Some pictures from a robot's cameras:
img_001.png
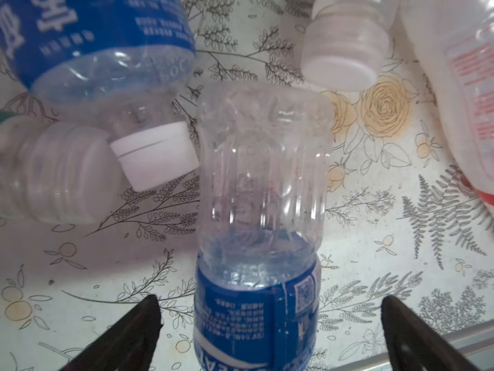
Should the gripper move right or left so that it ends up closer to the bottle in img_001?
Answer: left
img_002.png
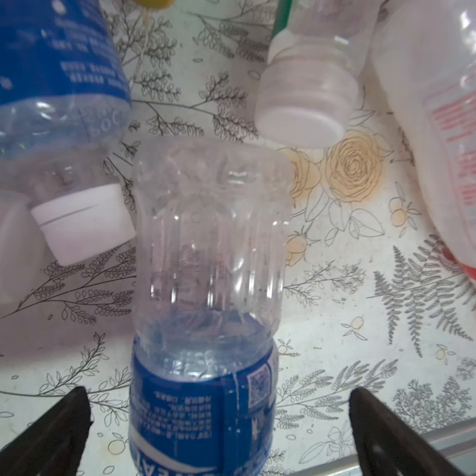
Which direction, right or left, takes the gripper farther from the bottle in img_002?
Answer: right
